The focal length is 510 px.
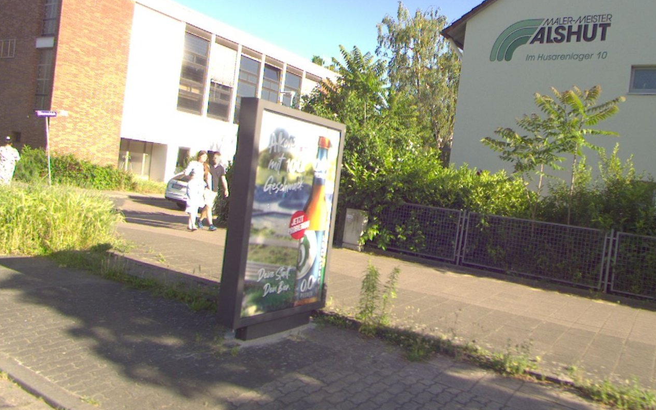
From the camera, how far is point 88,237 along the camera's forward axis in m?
7.72

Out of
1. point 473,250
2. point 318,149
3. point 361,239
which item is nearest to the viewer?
point 318,149

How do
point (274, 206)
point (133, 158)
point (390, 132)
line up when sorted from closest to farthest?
point (274, 206) < point (390, 132) < point (133, 158)

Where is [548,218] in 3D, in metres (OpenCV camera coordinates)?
(3.86, 0.23, 8.52)

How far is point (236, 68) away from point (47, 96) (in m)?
11.8

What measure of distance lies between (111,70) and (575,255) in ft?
85.1

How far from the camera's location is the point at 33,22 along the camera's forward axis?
2696 centimetres

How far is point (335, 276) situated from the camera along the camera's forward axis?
7332 millimetres

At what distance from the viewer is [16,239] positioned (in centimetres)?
738

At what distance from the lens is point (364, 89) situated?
11.0 meters

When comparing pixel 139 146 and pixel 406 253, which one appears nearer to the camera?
pixel 406 253

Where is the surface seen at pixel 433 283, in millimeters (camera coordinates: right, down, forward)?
(1598, 1136, 7567)

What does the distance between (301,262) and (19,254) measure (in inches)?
173

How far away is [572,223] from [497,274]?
1519 mm

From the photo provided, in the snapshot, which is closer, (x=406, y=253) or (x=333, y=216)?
(x=333, y=216)

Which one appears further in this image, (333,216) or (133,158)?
(133,158)

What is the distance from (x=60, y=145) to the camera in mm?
26125

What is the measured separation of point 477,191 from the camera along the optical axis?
9.31 m

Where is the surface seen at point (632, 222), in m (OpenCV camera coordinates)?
(4.87, 0.27, 7.66)

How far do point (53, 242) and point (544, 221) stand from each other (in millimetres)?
7641

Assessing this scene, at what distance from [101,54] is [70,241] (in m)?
22.7

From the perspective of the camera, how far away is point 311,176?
492 centimetres

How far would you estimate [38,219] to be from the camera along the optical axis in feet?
25.1
